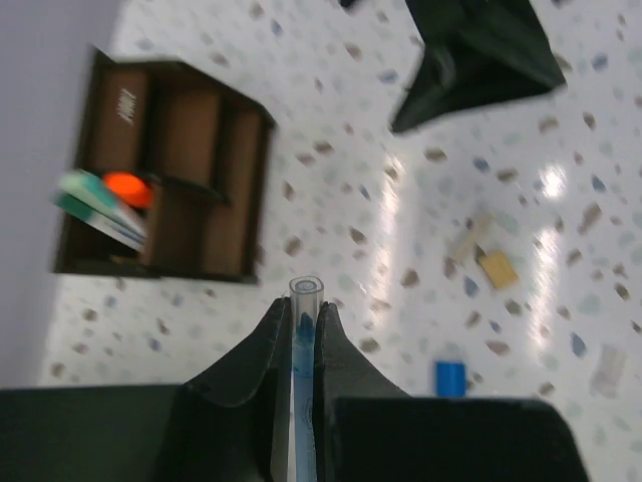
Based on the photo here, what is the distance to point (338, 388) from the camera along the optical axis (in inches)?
2.83

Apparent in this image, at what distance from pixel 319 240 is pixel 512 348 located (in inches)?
8.37

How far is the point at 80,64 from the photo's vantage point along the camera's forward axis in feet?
1.703

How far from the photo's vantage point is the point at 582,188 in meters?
0.362

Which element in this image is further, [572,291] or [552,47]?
[552,47]

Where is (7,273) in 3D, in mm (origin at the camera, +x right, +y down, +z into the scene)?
(-382, 35, 462)

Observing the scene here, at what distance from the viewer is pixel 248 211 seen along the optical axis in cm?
39.6

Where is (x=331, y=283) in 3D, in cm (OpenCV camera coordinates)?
(0.4, 4.1, 40.6)

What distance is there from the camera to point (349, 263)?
40.5 centimetres

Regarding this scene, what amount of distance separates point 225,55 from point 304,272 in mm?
287

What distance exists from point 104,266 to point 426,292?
288mm

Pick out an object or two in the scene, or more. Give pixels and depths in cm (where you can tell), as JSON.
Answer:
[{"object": "blue pen", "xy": [305, 289], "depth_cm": 13.4}, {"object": "organiser", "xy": [161, 171]}]

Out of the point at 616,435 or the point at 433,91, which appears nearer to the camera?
the point at 433,91

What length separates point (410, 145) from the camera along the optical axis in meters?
0.407

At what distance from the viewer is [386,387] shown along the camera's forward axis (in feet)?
0.243

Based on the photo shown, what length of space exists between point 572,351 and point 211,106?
39.9 centimetres

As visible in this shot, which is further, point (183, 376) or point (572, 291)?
point (183, 376)

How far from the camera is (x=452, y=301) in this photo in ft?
1.232
